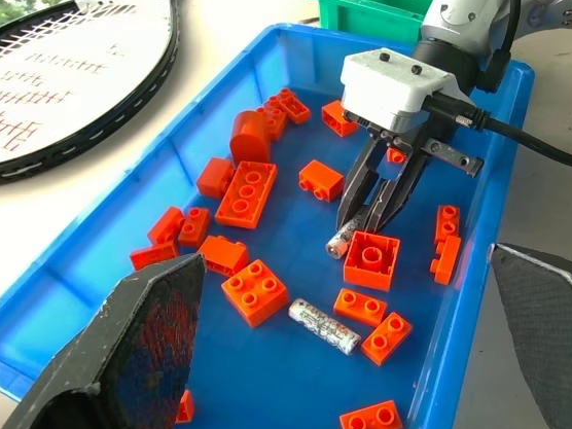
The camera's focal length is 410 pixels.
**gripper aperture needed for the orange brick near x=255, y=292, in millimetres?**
Roughly 30 mm.

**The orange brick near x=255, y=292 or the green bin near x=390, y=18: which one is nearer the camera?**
The orange brick.

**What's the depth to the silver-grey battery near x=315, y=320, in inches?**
Roughly 9.4 in.

